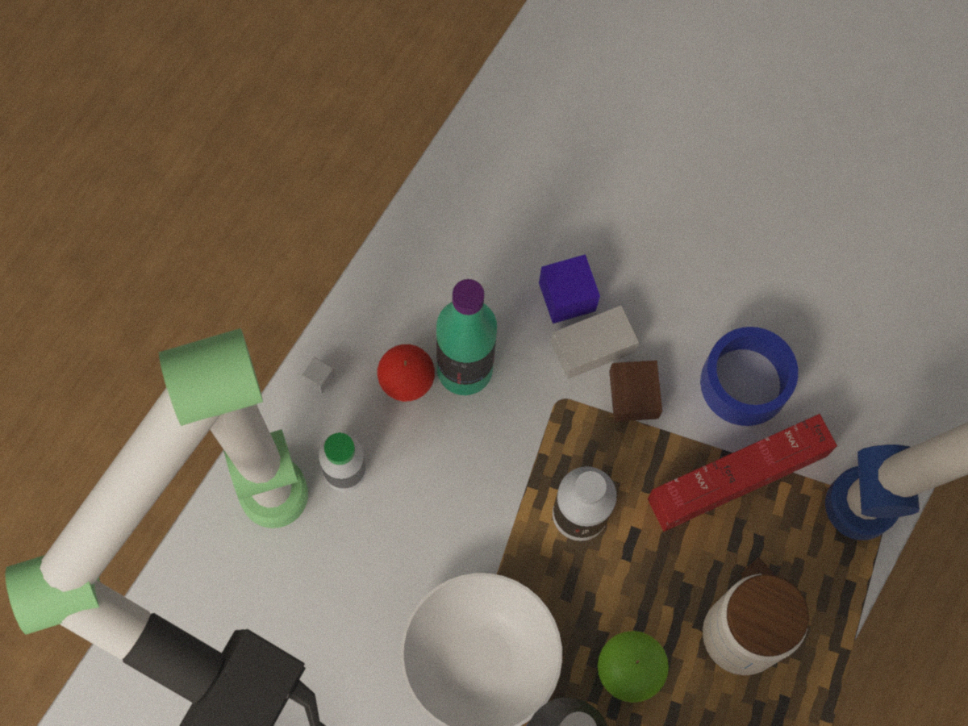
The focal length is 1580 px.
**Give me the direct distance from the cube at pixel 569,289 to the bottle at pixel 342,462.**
0.31 metres.

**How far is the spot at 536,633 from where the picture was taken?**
1.58 metres.

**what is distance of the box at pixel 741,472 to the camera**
1.61 metres.

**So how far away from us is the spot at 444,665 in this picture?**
1.59 metres.

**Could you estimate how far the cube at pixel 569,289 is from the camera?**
1.66 metres.

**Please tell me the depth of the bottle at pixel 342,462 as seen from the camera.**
1.55 metres.

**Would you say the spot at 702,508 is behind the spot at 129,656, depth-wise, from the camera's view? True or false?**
True.

